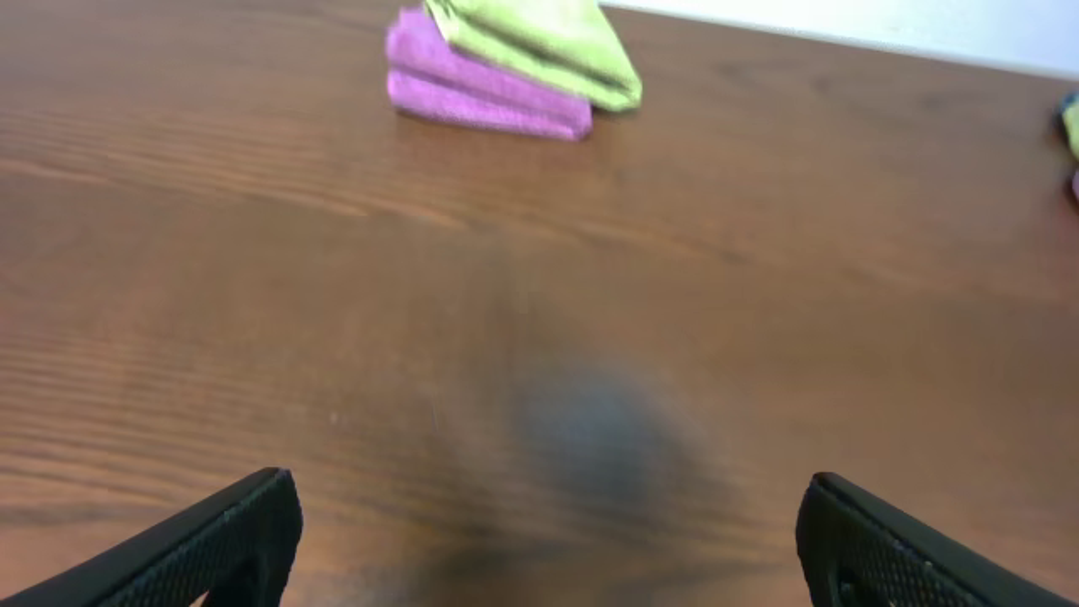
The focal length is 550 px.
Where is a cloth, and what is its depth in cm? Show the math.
Location: (444, 85)
Endpoints: (386, 45), (555, 138)
Size in pixels = sqrt((555 - 386)**2 + (138 - 45)**2) = 193 px
Physical size ~ 13.0 cm
Distance = focal length * physical size / size in pixels = 550 * 13.0 / 193 = 37.0 cm
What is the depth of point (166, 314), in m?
0.28
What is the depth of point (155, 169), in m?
0.34
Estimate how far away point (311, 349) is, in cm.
27.4
